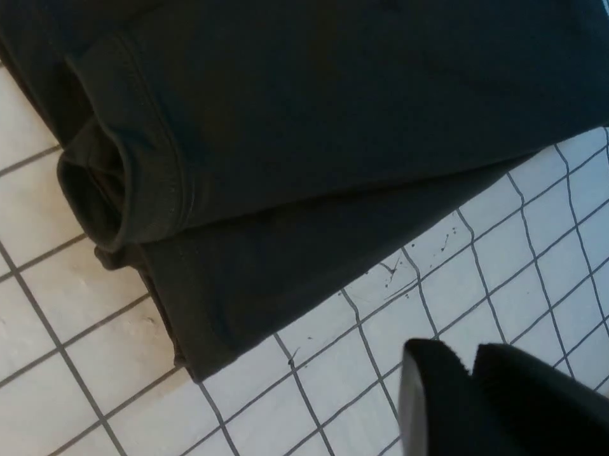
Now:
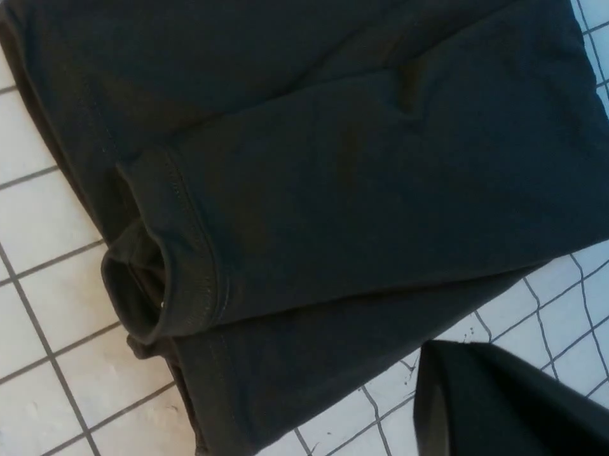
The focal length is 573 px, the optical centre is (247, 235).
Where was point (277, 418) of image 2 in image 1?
[255, 324]
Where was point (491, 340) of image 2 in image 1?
[473, 240]
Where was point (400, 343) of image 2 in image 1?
[380, 243]
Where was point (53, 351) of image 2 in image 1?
[17, 266]
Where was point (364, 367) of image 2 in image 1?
[344, 269]
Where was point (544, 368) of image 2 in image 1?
[527, 266]
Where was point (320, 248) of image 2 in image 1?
[294, 143]
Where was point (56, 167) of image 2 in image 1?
[0, 64]
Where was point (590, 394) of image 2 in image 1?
[571, 291]
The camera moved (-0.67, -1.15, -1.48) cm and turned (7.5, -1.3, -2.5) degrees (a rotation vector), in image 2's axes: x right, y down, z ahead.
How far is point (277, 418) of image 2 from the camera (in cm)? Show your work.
Match in image 1: (255, 324)
Lens distortion: small
Corrected for the turn = (255, 324) rotated by (-7.5, 1.3, 2.5) degrees = (263, 403)
Shift in y = 403 - 418 = -15 px
Pixels from centre = 403 - 235 = 168 px
Depth = (focal length × move down - pixels from centre × move ahead) / shift = (573 × (-1.15) - 168 × (-1.48)) / (-15) = (-658.95 - (-248.64)) / (-15) = -410.31 / (-15) = 27.4 cm
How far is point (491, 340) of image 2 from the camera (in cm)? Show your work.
Match in image 1: (473, 240)
Lens distortion: small
Corrected for the turn = (473, 240) rotated by (-7.5, 1.3, 2.5) degrees = (489, 326)
Shift in y = 326 - 340 = -14 px
Pixels from centre = 326 - 235 = 91 px
Depth = (focal length × move down - pixels from centre × move ahead) / shift = (573 × (-1.15) - 91 × (-1.48)) / (-14) = (-658.95 - (-134.68)) / (-14) = -524.27 / (-14) = 37.4 cm
